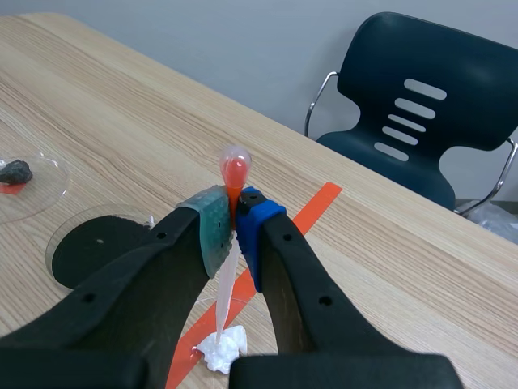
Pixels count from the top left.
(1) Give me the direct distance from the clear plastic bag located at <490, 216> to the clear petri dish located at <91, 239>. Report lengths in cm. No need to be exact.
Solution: around 164 centimetres
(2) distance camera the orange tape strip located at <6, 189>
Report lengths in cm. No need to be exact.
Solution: around 29 centimetres
